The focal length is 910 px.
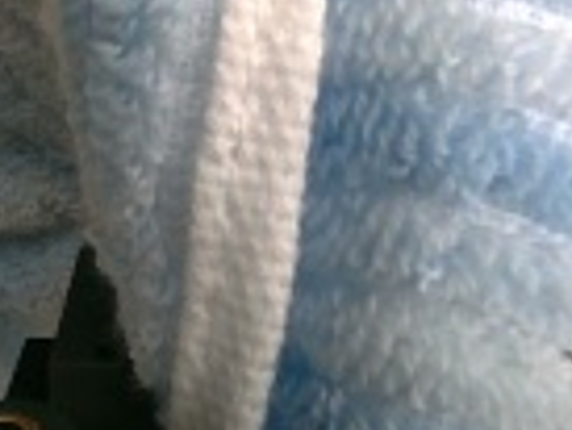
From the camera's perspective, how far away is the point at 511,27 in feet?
0.225

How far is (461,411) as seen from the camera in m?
0.068

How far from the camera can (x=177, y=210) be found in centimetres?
7.1

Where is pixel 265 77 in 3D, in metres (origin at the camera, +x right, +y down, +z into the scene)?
(-0.002, -0.010, 0.068)

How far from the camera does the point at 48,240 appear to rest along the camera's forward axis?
0.335 ft

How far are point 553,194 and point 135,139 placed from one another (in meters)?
0.032

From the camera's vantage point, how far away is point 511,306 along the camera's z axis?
6.8 centimetres

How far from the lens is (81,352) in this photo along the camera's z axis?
79mm

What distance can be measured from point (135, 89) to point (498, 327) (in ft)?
0.107

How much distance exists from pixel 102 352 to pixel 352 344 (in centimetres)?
2.4

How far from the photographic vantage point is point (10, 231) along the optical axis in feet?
0.328

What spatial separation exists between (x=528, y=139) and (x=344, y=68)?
0.047 feet

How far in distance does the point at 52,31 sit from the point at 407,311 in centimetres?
3.6

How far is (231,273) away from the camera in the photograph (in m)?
0.070

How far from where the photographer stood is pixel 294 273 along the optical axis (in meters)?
0.072

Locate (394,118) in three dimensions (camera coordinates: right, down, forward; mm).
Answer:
(8, -7, 69)

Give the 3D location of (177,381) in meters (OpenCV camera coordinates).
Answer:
(-0.009, 0.014, 0.074)
